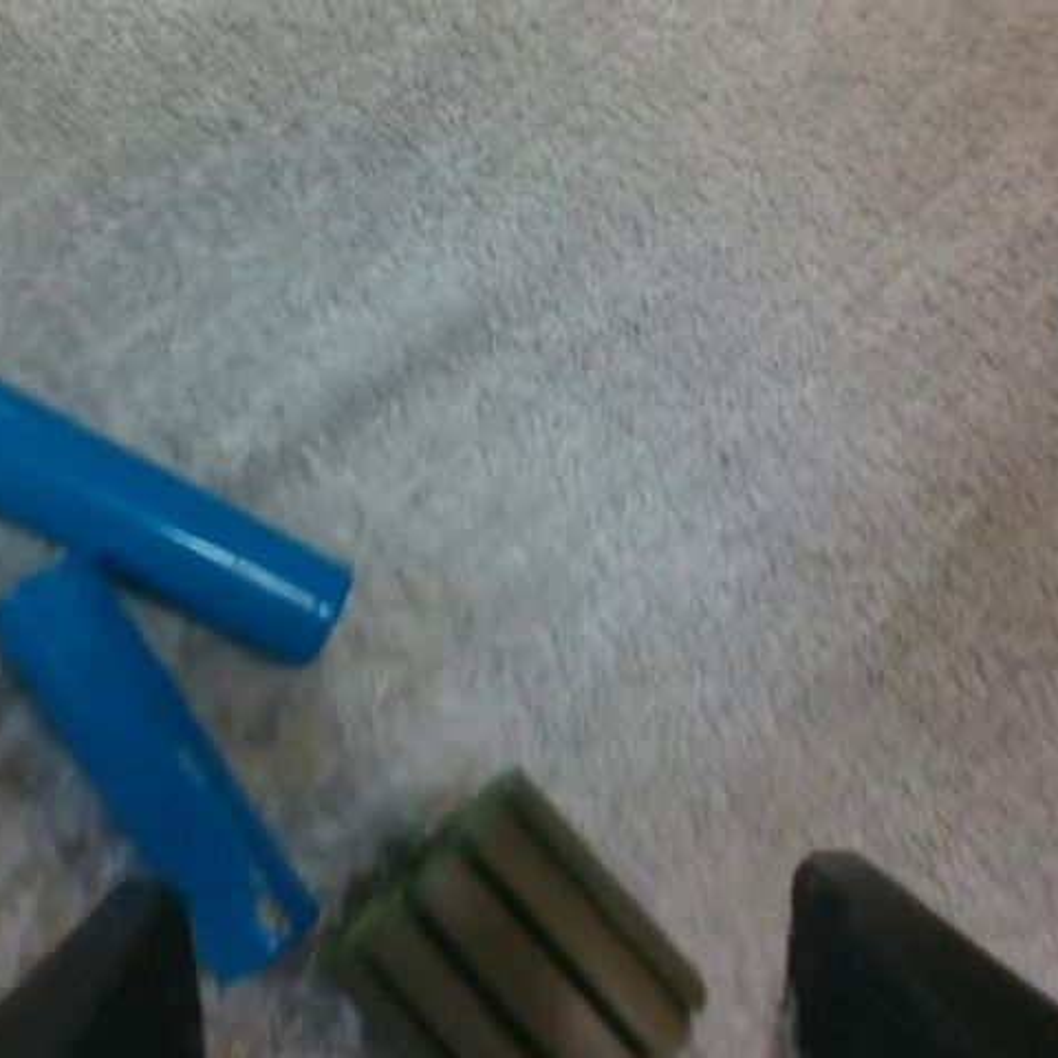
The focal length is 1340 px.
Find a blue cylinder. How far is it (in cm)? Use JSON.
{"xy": [14, 452], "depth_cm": 20.1}
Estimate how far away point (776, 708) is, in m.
0.244
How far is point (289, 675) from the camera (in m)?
0.219
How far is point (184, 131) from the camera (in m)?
0.248
